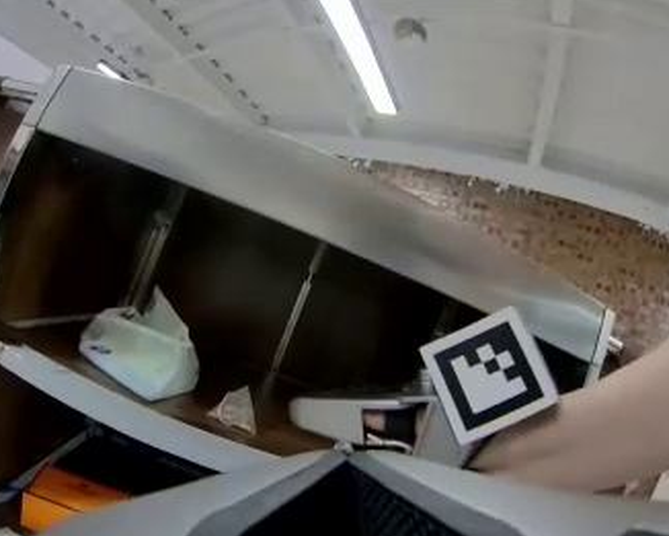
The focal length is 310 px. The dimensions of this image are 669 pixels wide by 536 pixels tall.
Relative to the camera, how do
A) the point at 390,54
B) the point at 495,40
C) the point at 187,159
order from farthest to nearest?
the point at 390,54
the point at 495,40
the point at 187,159

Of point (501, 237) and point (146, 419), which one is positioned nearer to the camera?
point (146, 419)

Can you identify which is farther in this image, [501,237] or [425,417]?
[501,237]

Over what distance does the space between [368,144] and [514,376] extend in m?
3.020

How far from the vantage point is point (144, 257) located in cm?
62.1

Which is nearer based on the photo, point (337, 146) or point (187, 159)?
point (187, 159)

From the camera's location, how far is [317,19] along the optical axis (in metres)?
1.929

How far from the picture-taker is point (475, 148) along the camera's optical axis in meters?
2.497

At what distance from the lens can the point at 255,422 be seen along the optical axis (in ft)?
1.164

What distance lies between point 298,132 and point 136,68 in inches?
88.17

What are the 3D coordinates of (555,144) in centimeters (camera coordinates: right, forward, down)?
(173.3, 211.7, -100.8)

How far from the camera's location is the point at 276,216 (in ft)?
0.880

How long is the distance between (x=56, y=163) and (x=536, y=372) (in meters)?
0.512

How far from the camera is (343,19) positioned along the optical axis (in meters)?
1.494

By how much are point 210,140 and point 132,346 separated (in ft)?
0.848

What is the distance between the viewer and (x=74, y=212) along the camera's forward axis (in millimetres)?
365

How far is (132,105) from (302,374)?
0.566 metres

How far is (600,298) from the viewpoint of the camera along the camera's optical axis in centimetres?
180.6

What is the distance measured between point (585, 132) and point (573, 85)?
1.442 ft

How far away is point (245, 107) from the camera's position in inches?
129.97

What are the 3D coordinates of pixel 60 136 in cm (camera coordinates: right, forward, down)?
(-27.0, 24.0, -13.9)

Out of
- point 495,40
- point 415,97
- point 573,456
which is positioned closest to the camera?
point 573,456

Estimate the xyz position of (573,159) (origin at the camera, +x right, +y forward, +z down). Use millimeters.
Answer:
(1935, 2143, -926)
